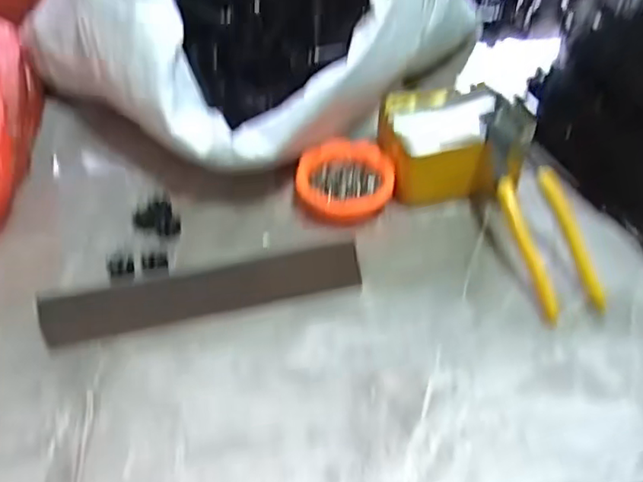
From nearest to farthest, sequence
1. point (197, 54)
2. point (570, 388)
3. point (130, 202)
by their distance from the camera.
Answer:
point (570, 388) → point (130, 202) → point (197, 54)

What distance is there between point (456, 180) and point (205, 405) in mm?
273

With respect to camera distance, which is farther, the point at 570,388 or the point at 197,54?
the point at 197,54

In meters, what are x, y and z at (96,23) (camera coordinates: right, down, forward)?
(-0.182, -0.176, 0.491)

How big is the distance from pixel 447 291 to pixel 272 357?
0.448 feet

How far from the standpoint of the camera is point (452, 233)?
1.565 ft

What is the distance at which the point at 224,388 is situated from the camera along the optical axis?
38.0 cm

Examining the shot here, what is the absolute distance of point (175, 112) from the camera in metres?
0.473

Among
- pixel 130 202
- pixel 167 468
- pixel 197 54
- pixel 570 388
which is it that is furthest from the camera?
pixel 197 54

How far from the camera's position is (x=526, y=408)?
0.375 m

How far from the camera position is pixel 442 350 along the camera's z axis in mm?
405

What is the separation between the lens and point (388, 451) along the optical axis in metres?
0.356

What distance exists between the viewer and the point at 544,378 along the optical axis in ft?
1.280

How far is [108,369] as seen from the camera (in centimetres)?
38.9

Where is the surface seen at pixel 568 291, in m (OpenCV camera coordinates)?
(0.181, 0.037, 0.444)

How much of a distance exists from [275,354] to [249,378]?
23 mm

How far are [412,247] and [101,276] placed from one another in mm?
234

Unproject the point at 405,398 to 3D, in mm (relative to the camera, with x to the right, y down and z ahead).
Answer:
(53, 99, 380)

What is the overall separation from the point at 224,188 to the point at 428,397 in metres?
0.252

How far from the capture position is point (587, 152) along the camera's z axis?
1.759 ft

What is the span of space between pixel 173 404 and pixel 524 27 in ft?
1.988

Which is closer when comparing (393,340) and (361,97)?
(393,340)

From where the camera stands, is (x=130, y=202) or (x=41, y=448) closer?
(x=41, y=448)
